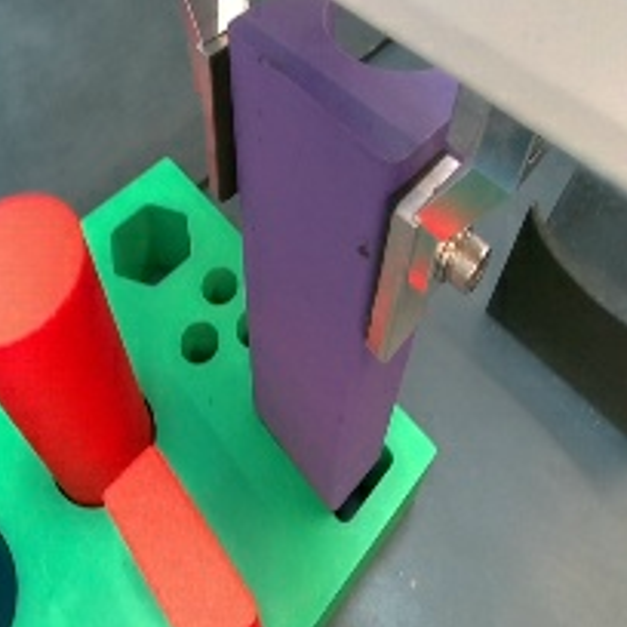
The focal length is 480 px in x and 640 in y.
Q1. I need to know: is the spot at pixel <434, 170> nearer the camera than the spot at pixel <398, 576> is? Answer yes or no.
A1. yes

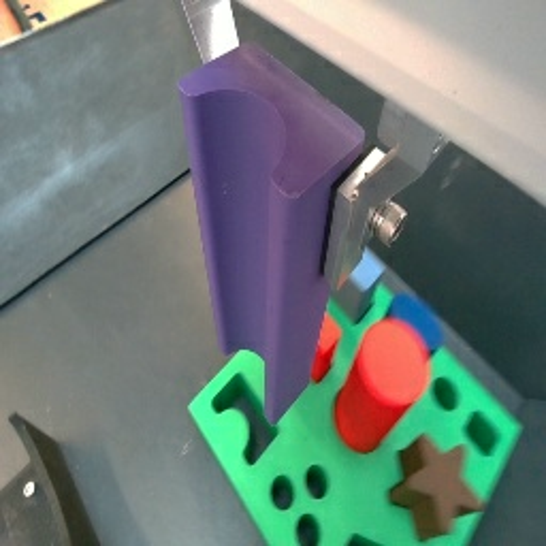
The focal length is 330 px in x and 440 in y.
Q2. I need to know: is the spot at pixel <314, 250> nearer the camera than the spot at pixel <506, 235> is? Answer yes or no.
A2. yes

